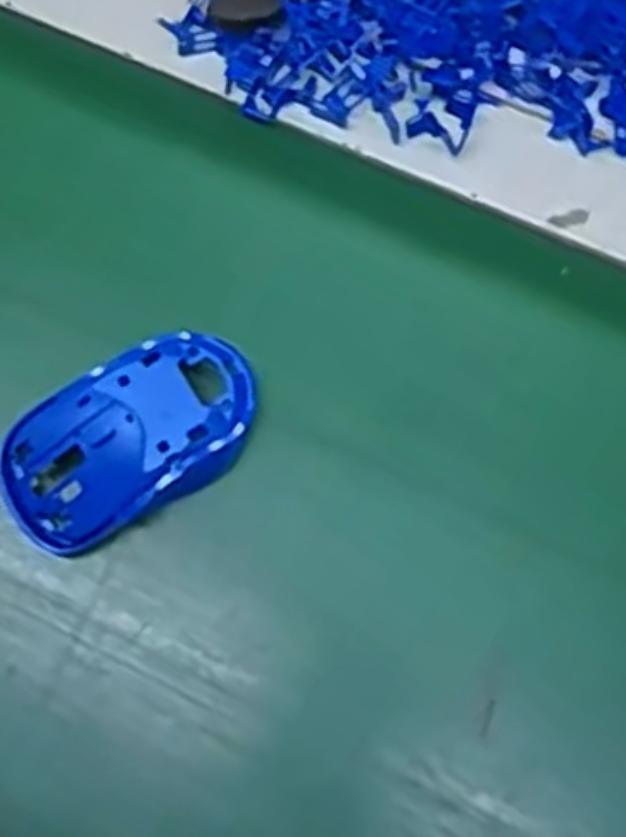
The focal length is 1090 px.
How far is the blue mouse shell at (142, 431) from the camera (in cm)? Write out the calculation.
Opposite edges: (6, 507), (251, 369)
Physical size: about 11.3 cm
Apparent size = sqrt((251 - 6)^2 + (507 - 369)^2) = 281 px
Depth = focal length * physical size / apparent size = 1090 * 11.3 / 281 = 43.8 cm
